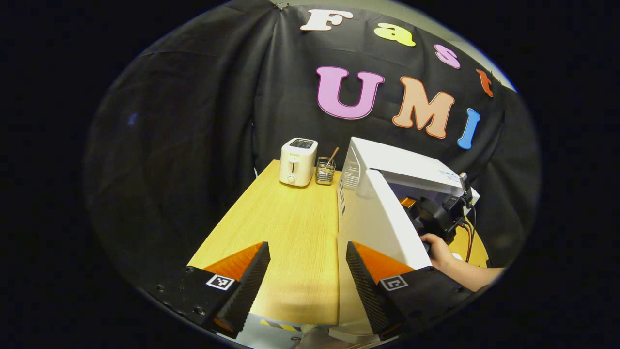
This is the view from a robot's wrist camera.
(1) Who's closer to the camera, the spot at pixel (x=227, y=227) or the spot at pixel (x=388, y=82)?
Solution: The spot at pixel (x=227, y=227)
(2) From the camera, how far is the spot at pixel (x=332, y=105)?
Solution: Around 67 cm
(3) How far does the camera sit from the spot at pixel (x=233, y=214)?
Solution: Around 40 cm
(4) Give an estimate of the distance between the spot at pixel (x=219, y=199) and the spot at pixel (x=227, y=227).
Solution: Around 37 cm
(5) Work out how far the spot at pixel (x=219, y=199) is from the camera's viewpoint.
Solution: Around 65 cm
